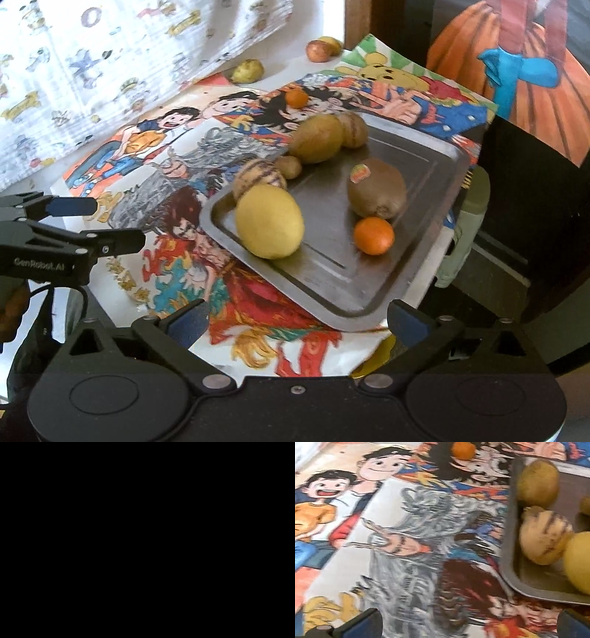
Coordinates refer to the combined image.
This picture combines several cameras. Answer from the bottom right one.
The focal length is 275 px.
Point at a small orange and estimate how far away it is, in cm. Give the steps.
Location: (464, 450)
Endpoints: (451, 447), (475, 453)
Span in pixels = sqrt((475 - 451)^2 + (453 - 447)^2) = 25 px
Actual span ≈ 3.8 cm
Distance = focal length * actual span / span in pixels = 275 * 3.8 / 25 = 41.8 cm
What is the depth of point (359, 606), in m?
0.195
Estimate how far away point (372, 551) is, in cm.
25.2
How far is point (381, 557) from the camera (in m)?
0.246
